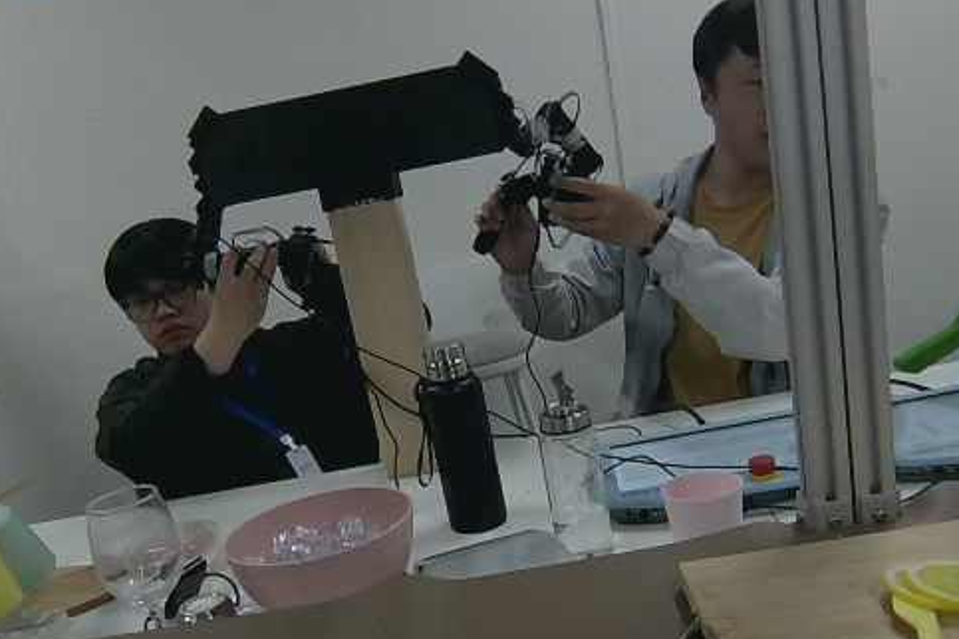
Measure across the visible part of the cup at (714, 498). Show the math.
Real size ≈ 7.0 cm
Edge pixels: (666, 511), (741, 492)
Size in the image = sqrt((741 - 666)^2 + (511 - 492)^2) = 77 px
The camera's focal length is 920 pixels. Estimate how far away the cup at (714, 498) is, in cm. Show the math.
Distance from the camera = focal length * real size / size in the image = 920 * 7.0 / 77 = 83.6 cm
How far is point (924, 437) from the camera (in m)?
1.029
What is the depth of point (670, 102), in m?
2.419
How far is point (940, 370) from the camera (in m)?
1.310
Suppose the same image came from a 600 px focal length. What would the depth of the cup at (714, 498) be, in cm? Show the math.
Distance from the camera = focal length * real size / size in the image = 600 * 7.0 / 77 = 54.5 cm
